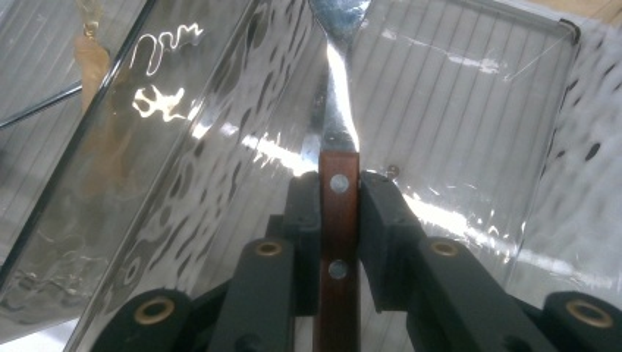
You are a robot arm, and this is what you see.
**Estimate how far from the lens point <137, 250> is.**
10.2 centimeters

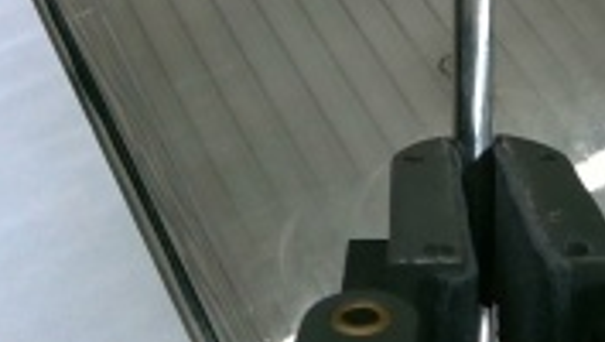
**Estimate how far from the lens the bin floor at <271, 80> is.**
20.0 centimeters

